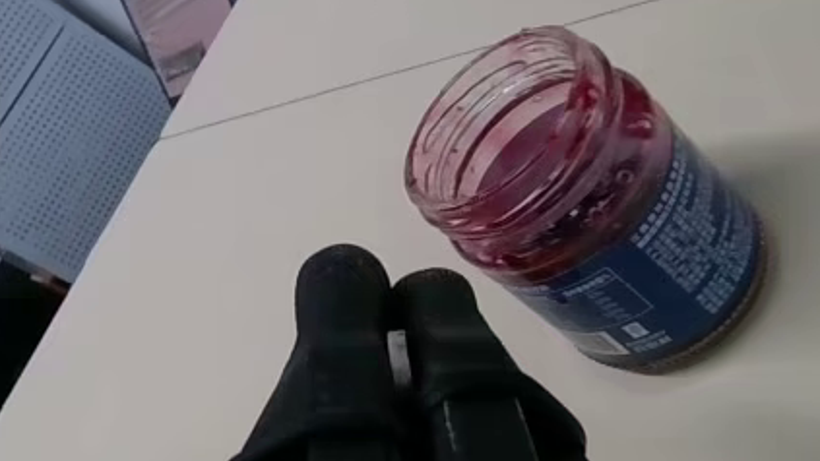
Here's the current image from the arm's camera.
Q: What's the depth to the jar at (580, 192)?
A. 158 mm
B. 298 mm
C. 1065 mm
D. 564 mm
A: A. 158 mm
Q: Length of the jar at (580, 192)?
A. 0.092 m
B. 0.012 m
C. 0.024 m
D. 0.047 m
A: A. 0.092 m
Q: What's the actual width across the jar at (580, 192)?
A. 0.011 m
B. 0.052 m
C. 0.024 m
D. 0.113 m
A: B. 0.052 m
